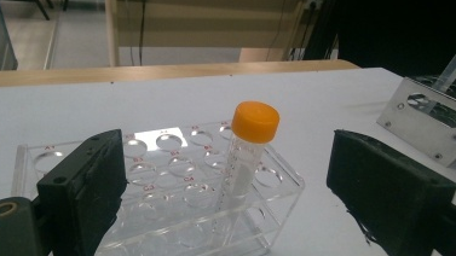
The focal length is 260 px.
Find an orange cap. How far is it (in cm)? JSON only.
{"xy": [255, 121], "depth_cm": 11.7}
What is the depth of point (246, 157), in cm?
12.9
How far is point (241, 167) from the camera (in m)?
0.134
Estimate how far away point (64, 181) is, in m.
0.065
